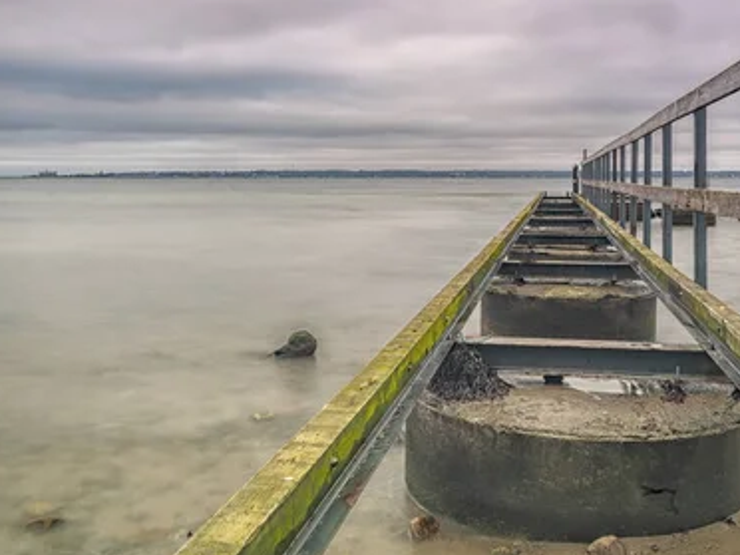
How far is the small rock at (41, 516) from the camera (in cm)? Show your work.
Edges: (24, 518), (65, 518)
True size ≈ 27.4 cm
Size in pixels = 65 - 24 = 41 px
Focal length ≈ 760 px
Depth = focal length · true size / size in pixels = 760 · 27.4 / 41 = 507.9 cm
